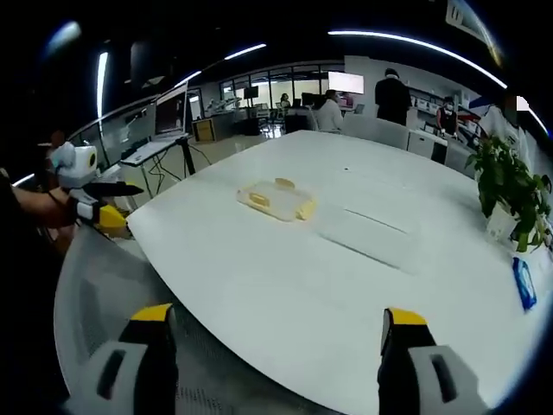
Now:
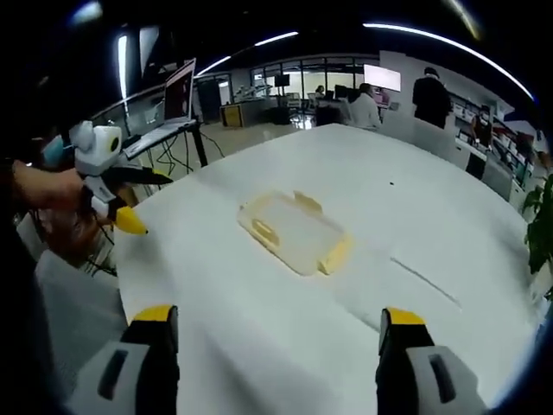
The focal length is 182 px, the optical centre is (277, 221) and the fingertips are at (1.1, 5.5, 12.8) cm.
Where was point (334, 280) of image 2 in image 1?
[309, 222]
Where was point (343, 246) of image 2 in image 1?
[312, 204]
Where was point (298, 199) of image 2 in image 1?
[278, 182]
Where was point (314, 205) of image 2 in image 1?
[288, 183]
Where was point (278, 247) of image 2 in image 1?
[269, 207]
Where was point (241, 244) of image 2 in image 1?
[243, 210]
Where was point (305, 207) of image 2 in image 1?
[282, 186]
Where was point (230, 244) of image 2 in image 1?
[235, 212]
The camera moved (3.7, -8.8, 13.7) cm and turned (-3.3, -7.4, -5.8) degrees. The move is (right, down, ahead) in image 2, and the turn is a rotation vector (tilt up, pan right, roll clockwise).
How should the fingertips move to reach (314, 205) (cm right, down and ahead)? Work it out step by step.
Match in image 1: (288, 183)
Lens distortion: small
Corrected for the turn = (288, 183) rotated by (3.3, 7.4, 5.8) degrees = (317, 174)
Shift in y = 174 - 205 = -31 px
Pixels from centre = 174 - 221 = -47 px
Depth = (focal length * move down - pixels from centre * move ahead) / shift = (182 * (-8.8) - (-47) * 13.7) / (-31) = (-1601.6 - (-643.9)) / (-31) = -957.7 / (-31) = 30.9 cm
Right of the camera = (x - centre x) * depth / focal length = (314 - 277) * 30.9 / 182 = 6.3 cm
Down from the camera = (y - centre y) * depth / focal length = (205 - 221) * 30.9 / 182 = -2.7 cm
Offset = (right, down, depth) - fingertips = (6.3, -2.7, 30.9) - (1.1, 5.5, 12.8) = (5.2, -8.2, 18.1) cm
If I closed now, would that point be between the fingertips? no
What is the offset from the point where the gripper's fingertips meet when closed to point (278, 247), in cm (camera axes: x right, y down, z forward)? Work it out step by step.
Match in image 1: (269, 207)
Lens distortion: small
Corrected for the turn = (269, 207) rotated by (3.3, 7.4, 5.8) degrees = (295, 197)
Shift in y = 197 - 247 = -50 px
Pixels from centre = 197 - 221 = -24 px
Depth = (focal length * move down - pixels from centre * move ahead) / shift = (182 * (-8.8) - (-24) * 13.7) / (-50) = (-1601.6 - (-328.8)) / (-50) = -1272.8 / (-50) = 25.5 cm
Right of the camera = (x - centre x) * depth / focal length = (278 - 277) * 25.5 / 182 = 0.1 cm
Down from the camera = (y - centre y) * depth / focal length = (247 - 221) * 25.5 / 182 = 3.6 cm
Offset = (right, down, depth) - fingertips = (0.1, 3.6, 25.5) - (1.1, 5.5, 12.8) = (-1.0, -1.9, 12.7) cm
If I closed now, would that point be between the fingertips? no
